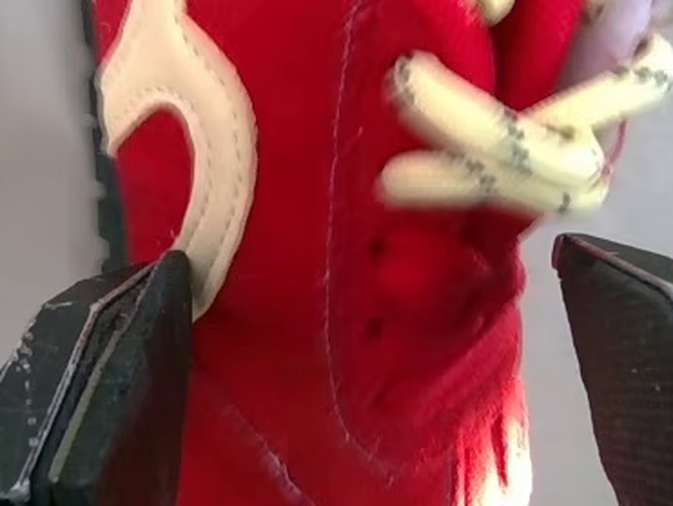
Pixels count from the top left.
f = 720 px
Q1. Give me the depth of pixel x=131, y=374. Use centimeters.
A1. 6.8 centimeters

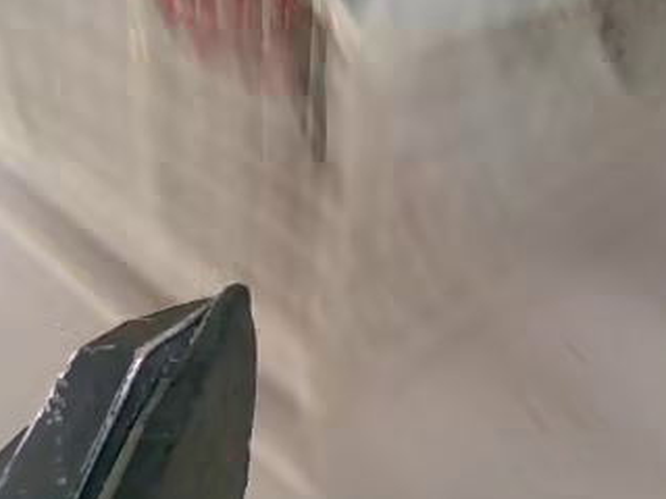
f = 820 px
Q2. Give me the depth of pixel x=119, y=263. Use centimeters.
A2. 22.8 centimeters

